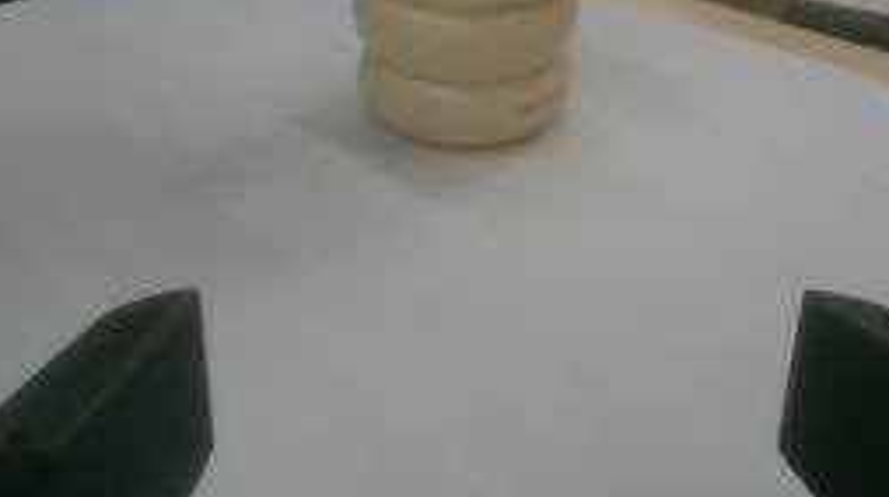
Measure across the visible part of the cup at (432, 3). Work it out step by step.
Physical size ~ 9.6 cm
Edge pixels: (355, 3), (575, 3)
Size in pixels = 575 - 355 = 220 px
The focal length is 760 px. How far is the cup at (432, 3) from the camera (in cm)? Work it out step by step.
Depth = focal length * physical size / size in pixels = 760 * 9.6 / 220 = 33.2 cm
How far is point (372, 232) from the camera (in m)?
0.302
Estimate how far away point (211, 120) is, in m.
0.372
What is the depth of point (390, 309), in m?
0.268
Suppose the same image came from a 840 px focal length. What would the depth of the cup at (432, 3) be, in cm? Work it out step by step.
Depth = focal length * physical size / size in pixels = 840 * 9.6 / 220 = 36.7 cm
